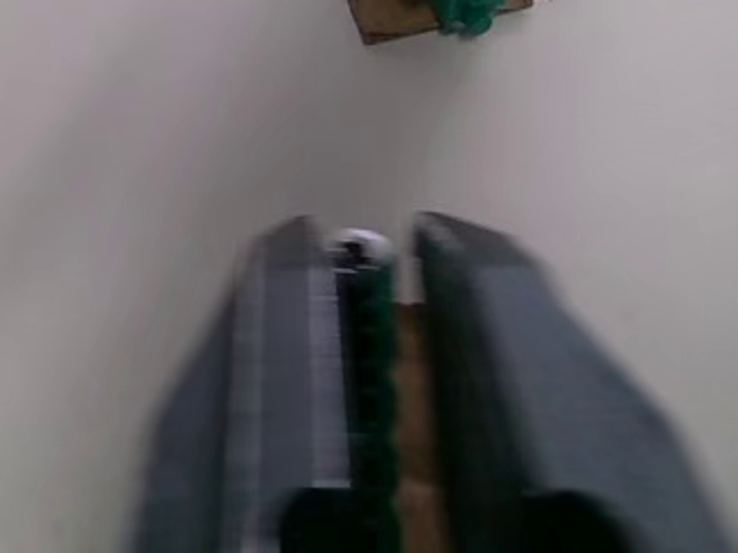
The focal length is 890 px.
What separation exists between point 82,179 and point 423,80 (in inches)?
1.97

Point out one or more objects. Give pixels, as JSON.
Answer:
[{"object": "small green-and-brown block", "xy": [362, 400]}]

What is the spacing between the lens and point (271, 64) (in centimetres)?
12.6

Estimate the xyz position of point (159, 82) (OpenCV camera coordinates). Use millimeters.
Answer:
(-30, -28, 122)

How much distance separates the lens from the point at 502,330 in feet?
0.247

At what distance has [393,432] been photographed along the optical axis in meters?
0.083

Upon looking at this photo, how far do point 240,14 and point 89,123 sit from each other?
1.13 inches

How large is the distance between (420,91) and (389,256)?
0.042 meters

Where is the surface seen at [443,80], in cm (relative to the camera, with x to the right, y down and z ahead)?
(1.0, -2.8, 12.7)

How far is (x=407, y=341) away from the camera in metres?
0.091

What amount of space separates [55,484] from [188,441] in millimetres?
38

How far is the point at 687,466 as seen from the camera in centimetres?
7.0

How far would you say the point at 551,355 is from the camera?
0.074 m

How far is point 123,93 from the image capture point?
0.121m

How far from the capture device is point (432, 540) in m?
0.080
